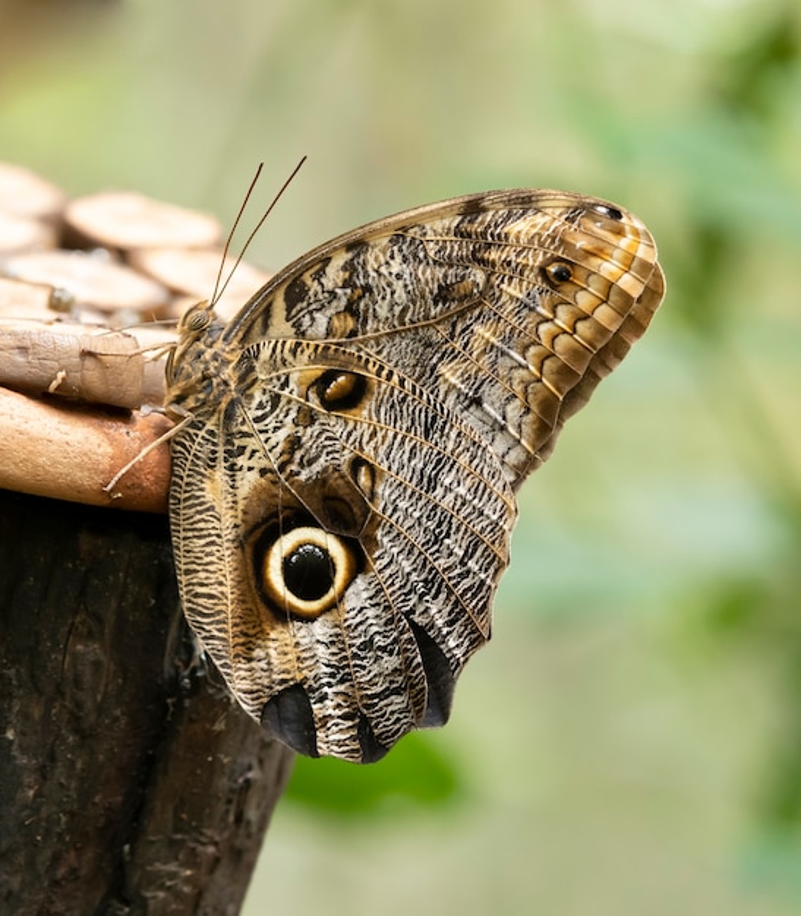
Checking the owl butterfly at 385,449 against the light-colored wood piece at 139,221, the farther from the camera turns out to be the light-colored wood piece.
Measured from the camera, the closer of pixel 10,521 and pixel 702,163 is pixel 10,521.
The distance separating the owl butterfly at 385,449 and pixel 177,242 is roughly 0.087 meters.
